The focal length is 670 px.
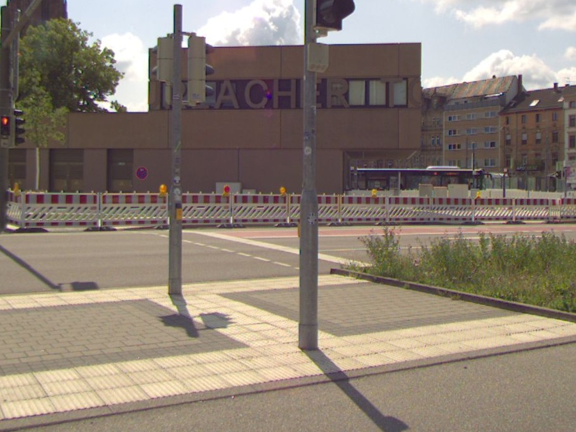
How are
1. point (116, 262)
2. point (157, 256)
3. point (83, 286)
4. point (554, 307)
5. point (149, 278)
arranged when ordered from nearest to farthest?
1. point (554, 307)
2. point (83, 286)
3. point (149, 278)
4. point (116, 262)
5. point (157, 256)

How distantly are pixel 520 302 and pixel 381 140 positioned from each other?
23309 millimetres

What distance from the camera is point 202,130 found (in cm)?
3154

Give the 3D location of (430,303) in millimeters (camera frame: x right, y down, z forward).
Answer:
(1654, 976, 7851)

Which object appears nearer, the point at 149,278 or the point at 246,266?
the point at 149,278

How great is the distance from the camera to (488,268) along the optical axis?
965 centimetres

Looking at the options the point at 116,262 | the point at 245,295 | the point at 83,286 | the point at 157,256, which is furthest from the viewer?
the point at 157,256

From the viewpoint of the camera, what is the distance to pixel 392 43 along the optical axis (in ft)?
99.3

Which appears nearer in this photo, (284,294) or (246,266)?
(284,294)

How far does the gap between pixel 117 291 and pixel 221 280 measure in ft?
5.09

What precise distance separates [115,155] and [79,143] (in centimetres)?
181

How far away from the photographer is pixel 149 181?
105ft

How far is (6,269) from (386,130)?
22700 mm

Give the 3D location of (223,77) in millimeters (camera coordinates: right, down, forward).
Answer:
(-3028, -6294, 31284)

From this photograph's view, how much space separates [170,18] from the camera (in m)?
8.19

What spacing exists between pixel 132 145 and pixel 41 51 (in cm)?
5005

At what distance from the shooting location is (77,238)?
47.7 feet

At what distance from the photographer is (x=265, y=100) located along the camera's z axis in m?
31.3

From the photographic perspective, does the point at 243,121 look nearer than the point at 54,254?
No

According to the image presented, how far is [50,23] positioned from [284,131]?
55809 millimetres

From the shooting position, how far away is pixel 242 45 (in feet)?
102

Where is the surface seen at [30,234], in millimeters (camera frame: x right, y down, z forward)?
(-5840, 390, 15149)

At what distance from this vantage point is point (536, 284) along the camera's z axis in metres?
8.79
